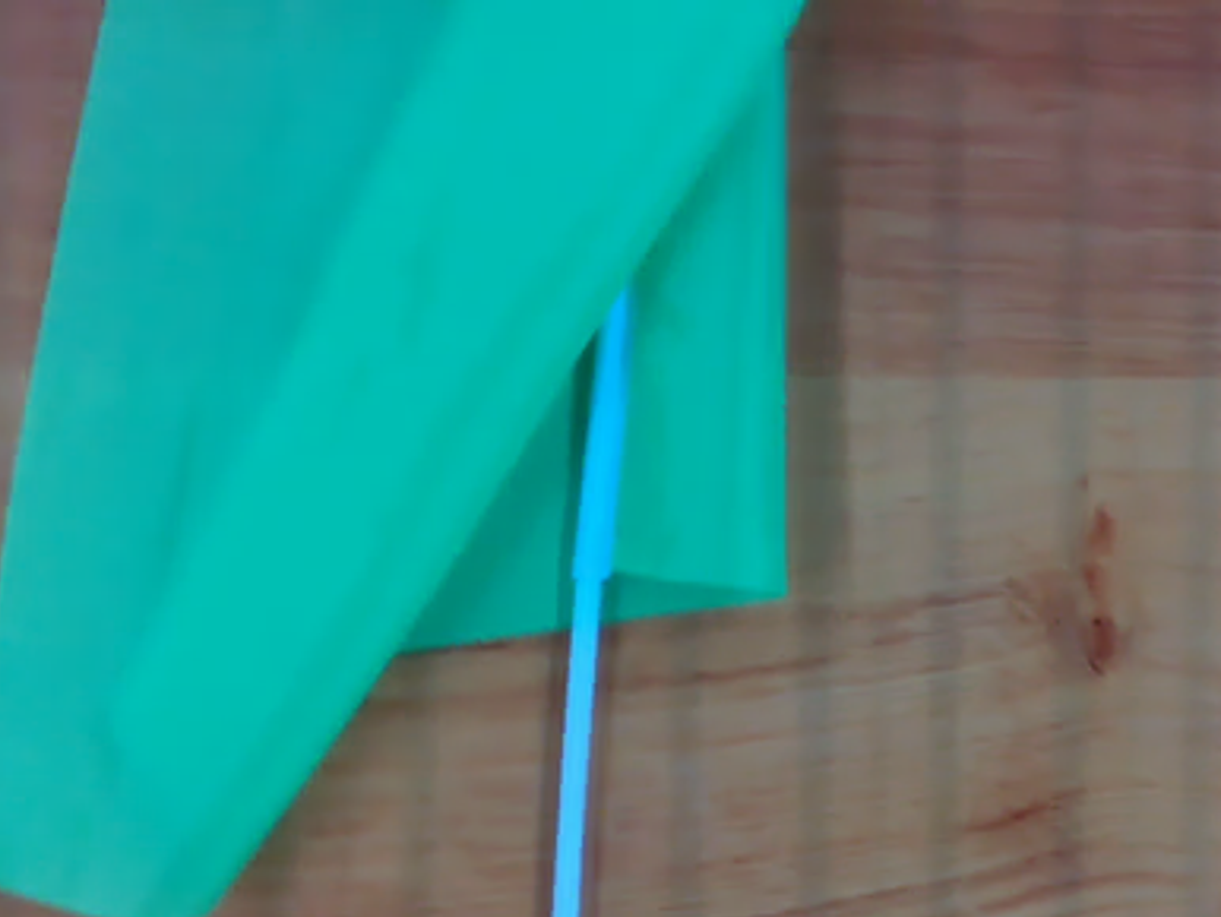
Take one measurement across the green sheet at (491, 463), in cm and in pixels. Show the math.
Actual size ≈ 22.3 cm
Endpoints: (19, 453), (781, 470)
Apparent size = √((781 − 19)² + (470 − 453)²) = 762 px
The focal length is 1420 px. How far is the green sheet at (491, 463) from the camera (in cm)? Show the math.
Depth = focal length × actual size ÷ apparent size = 1420 × 22.3 ÷ 762 = 41.6 cm
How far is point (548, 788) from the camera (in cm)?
43.4
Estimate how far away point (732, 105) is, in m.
0.42
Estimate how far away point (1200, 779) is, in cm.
44.9
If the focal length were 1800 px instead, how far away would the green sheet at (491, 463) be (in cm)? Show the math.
Depth = focal length × actual size ÷ apparent size = 1800 × 22.3 ÷ 762 = 52.7 cm
